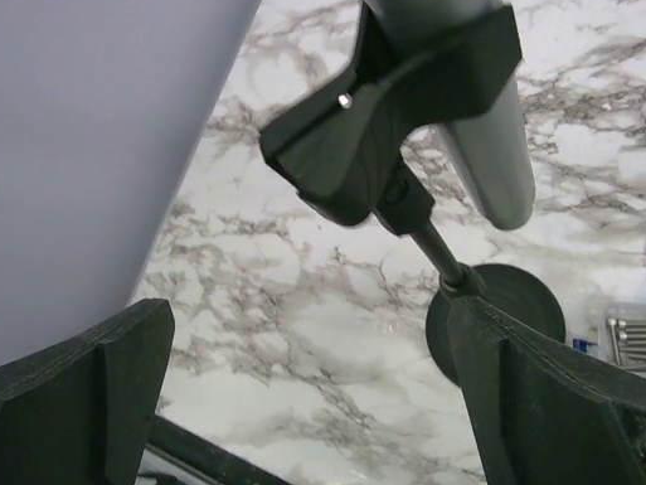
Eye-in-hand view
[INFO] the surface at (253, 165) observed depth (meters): 0.593
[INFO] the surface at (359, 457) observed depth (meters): 0.419
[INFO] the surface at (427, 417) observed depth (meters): 0.407
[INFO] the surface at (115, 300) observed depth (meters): 0.631
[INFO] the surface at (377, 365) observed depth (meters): 0.441
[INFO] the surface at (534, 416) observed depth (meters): 0.090
